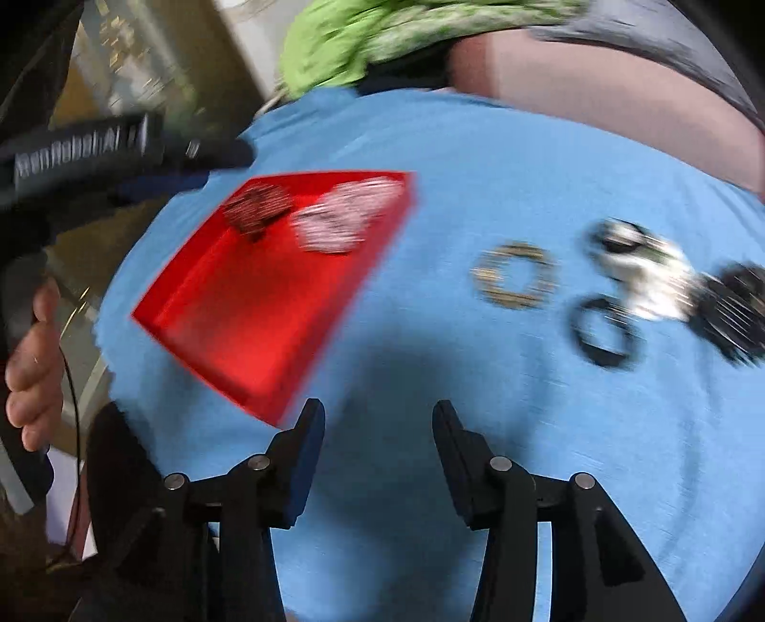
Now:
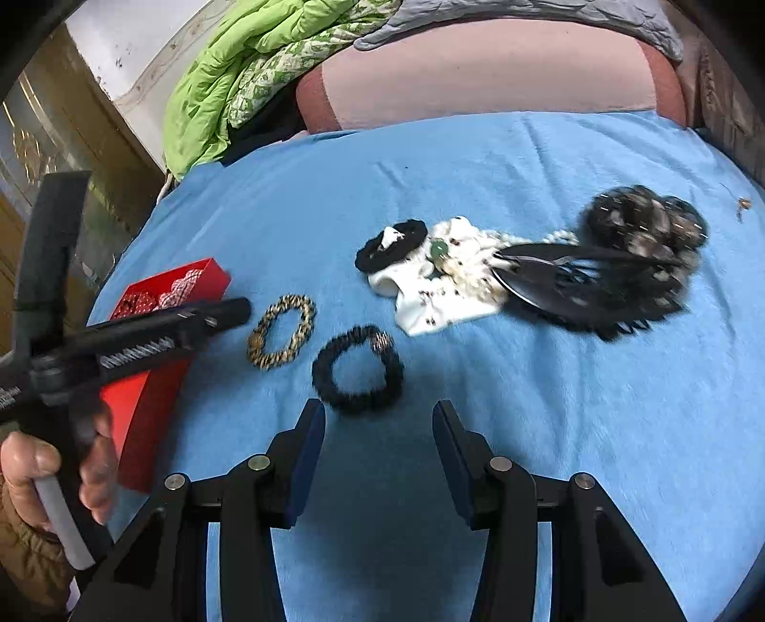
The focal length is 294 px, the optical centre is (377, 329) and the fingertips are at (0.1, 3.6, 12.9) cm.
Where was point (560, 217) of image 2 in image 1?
[707, 264]
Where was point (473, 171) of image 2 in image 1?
[650, 198]
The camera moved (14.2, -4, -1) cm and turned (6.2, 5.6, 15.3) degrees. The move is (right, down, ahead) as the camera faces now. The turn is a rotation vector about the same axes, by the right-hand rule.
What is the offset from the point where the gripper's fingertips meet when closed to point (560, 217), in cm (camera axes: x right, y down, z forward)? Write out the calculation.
Same point in image 1: (707, 264)
Lens distortion: too large to triangulate
Depth by eye ~ 18.3 cm
Right of the camera ~ 14.1 cm
Down from the camera ~ -8.7 cm
Offset = (right, down, depth) - fingertips = (14.1, -8.7, 18.3) - (0.1, 3.6, 12.9) = (14.0, -12.3, 5.4) cm
Would the fingertips close on that exact spot? no
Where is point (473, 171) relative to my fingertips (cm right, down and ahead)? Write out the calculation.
Same point in image 1: (650, 198)
Lens distortion: too large to triangulate
Depth by eye ~ 24.8 cm
Right of the camera ~ 9.4 cm
Down from the camera ~ -15.6 cm
Offset = (right, down, depth) - fingertips = (9.4, -15.6, 24.8) - (0.1, 3.6, 12.9) = (9.3, -19.2, 11.9) cm
Would the fingertips close on that exact spot? no
